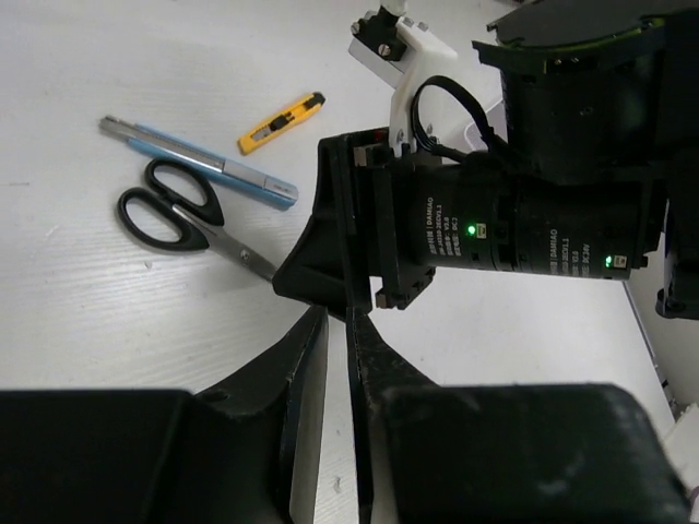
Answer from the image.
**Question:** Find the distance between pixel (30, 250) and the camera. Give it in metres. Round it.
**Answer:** By my estimate, pixel (30, 250) is 0.24 metres from the camera.

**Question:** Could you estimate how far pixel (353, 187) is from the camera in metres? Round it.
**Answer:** Pixel (353, 187) is at a depth of 0.21 metres.

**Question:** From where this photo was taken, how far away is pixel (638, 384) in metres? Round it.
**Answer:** The camera depth at pixel (638, 384) is 0.59 metres.

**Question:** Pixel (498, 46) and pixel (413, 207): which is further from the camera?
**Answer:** Comparing how far pixel (498, 46) and pixel (413, 207) are from the camera, the farther is pixel (413, 207).

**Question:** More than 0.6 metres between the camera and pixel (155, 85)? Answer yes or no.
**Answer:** no

